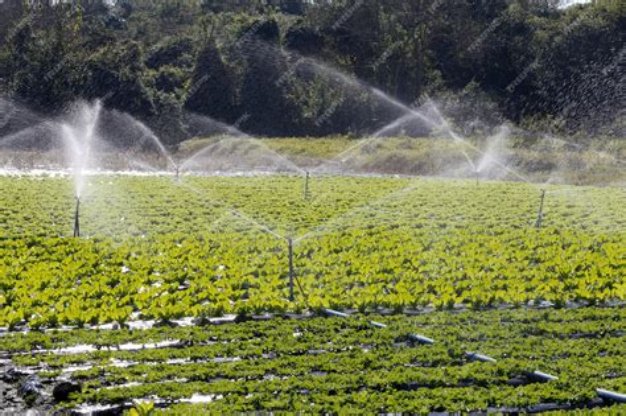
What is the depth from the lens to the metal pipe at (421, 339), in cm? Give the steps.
Edge pixels: (408, 335), (433, 342)
True size across the view ≈ 32.9 cm
Apparent size = sqrt((433 - 408)^2 + (342 - 335)^2) = 26 px
Focal length ≈ 870 px
Depth = focal length * true size / apparent size = 870 * 32.9 / 26 = 1100.9 cm
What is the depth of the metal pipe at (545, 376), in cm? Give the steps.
Edge pixels: (531, 372), (555, 380)
True size across the view ≈ 28.2 cm
Apparent size = sqrt((555 - 531)^2 + (380 - 372)^2) = 25 px
Depth = focal length * true size / apparent size = 870 * 28.2 / 25 = 981.4 cm
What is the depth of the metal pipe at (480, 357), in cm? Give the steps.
Edge pixels: (466, 354), (496, 361)
True size across the view ≈ 35.8 cm
Apparent size = sqrt((496 - 466)^2 + (361 - 354)^2) = 31 px
Depth = focal length * true size / apparent size = 870 * 35.8 / 31 = 1004.7 cm
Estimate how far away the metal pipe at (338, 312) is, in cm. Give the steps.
Edge pixels: (322, 309), (349, 316)
True size across the view ≈ 40.7 cm
Apparent size = sqrt((349 - 322)^2 + (316 - 309)^2) = 28 px
Depth = focal length * true size / apparent size = 870 * 40.7 / 28 = 1264.6 cm
